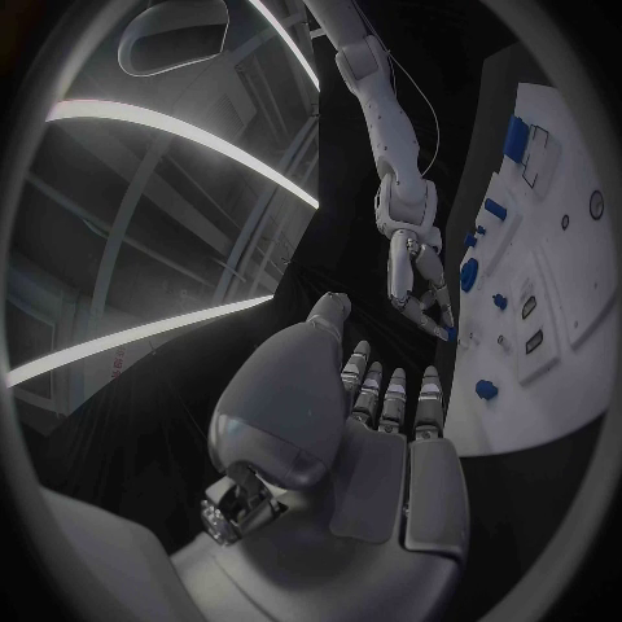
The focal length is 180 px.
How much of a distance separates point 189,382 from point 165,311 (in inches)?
73.46

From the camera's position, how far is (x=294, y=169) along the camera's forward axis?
243.3 cm

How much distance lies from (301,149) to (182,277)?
232.4cm

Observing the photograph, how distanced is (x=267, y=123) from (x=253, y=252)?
1.657 m

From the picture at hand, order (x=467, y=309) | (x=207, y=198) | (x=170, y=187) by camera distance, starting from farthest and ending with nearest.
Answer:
(x=207, y=198)
(x=170, y=187)
(x=467, y=309)

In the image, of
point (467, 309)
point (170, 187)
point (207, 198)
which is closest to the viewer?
point (467, 309)

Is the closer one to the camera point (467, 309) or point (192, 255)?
point (467, 309)

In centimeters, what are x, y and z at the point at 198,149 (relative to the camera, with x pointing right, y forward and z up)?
(-139.5, 154.1, 157.9)

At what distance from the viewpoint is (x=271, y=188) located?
2.286 meters

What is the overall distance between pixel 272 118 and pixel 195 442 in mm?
3233

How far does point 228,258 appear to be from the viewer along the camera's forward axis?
221.5 cm

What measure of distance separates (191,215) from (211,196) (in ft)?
1.170

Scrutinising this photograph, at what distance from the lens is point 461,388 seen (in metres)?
0.183

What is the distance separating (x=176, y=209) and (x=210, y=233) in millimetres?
524

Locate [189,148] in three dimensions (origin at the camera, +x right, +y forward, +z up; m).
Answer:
(-1.460, 1.443, 1.545)

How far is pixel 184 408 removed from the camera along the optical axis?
0.541 meters

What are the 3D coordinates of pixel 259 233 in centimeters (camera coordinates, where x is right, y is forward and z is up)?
(-76.8, 236.8, 88.9)

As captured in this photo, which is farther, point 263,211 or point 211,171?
point 263,211

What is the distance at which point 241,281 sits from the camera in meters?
2.401

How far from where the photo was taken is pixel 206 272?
2120 mm

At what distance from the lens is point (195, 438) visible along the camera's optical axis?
48.0 centimetres

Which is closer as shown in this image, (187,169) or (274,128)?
(187,169)

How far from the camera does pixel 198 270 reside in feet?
6.632
